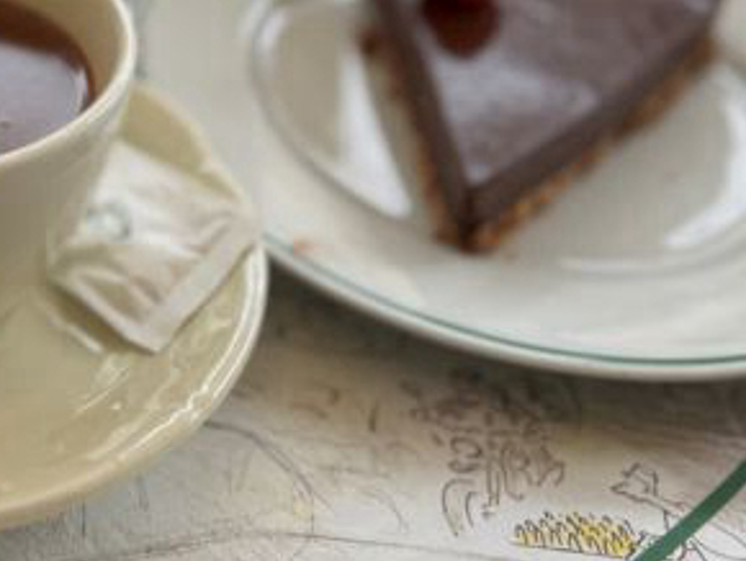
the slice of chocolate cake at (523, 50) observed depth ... 646 millimetres
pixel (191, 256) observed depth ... 554 millimetres
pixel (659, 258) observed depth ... 592 millimetres
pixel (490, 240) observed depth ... 596 millimetres
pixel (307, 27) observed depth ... 670 millimetres
